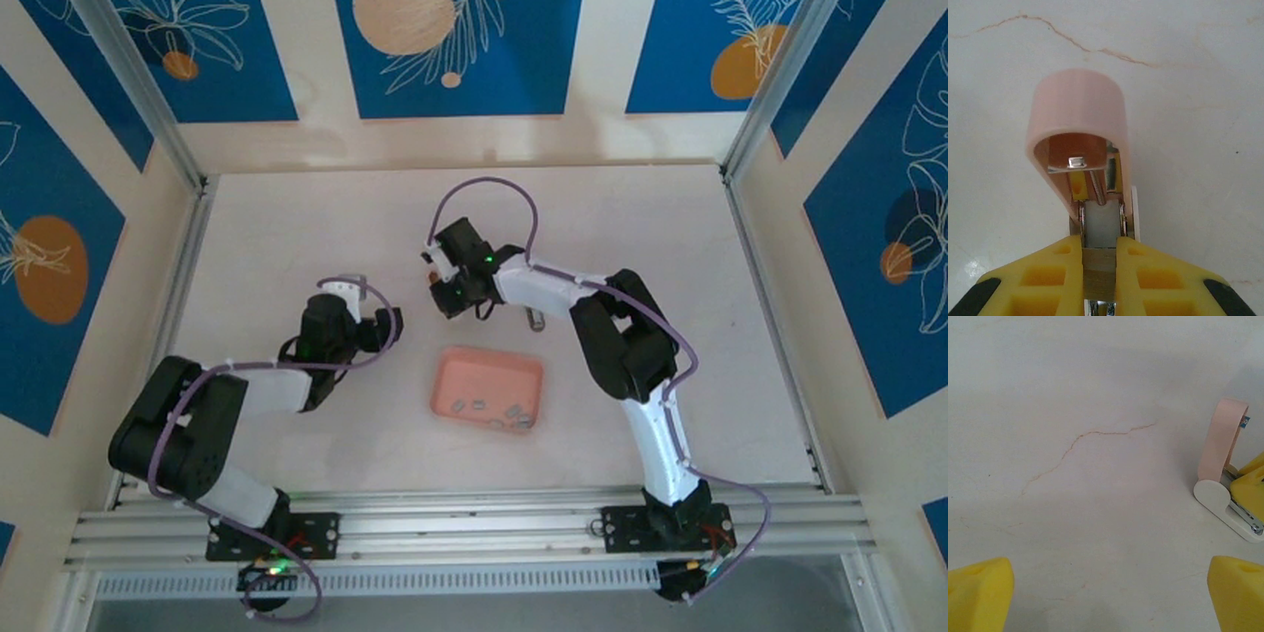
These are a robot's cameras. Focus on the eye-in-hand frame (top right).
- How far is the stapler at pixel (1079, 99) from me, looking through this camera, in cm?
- 5.1 centimetres.
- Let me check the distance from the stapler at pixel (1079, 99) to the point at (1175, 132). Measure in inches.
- Looks like 3.0 inches.
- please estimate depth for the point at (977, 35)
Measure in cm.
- 13.0 centimetres from the camera.
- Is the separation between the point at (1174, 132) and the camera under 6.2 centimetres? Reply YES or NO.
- NO
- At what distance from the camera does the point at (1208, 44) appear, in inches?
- I'd say 4.7 inches.
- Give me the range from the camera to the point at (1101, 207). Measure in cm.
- That's 9.0 centimetres.
